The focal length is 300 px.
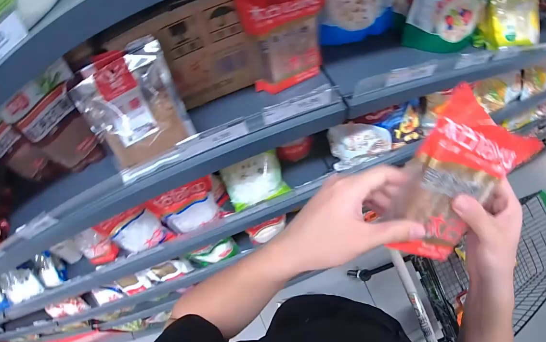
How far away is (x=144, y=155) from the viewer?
403 mm

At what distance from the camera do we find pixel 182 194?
21.17 inches

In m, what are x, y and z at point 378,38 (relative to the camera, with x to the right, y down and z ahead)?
(0.197, -0.262, 0.506)

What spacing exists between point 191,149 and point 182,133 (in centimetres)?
2.8

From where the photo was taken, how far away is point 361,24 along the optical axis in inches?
17.90

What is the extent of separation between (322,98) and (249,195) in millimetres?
298

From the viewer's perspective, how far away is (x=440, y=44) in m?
0.46

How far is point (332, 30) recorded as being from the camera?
0.47 meters

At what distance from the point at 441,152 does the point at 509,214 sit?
0.400 feet

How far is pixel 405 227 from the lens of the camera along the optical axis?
0.877 ft

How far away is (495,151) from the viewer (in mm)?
222

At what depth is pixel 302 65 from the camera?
432 millimetres

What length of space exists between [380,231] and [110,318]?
1.37 metres

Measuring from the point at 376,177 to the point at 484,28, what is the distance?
0.48m

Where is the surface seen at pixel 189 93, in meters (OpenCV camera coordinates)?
(-0.132, -0.119, 0.436)

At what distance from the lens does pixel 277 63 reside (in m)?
0.41

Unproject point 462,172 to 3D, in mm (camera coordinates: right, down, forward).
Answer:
(182, -1, 242)
